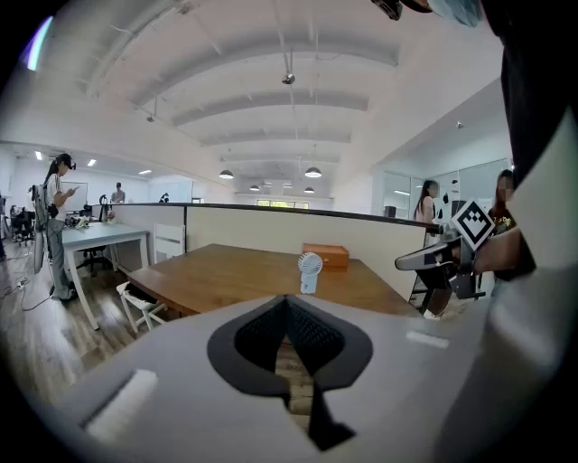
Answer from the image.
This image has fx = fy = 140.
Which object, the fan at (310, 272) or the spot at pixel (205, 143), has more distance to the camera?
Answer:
spot at pixel (205, 143)
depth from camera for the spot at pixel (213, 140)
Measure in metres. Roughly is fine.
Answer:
4.0
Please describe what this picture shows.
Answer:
The picture shows a wide-angle view from a gripper facing a brown wooden table that holds a small device and a box, in a bright open office with several people in the background.
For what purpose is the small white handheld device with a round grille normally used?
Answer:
It is normally used to blow air to keep a person cool.
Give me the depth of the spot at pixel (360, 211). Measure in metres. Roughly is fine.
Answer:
3.9
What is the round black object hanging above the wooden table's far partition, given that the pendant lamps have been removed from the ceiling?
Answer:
The pendant lamps are still hanging.
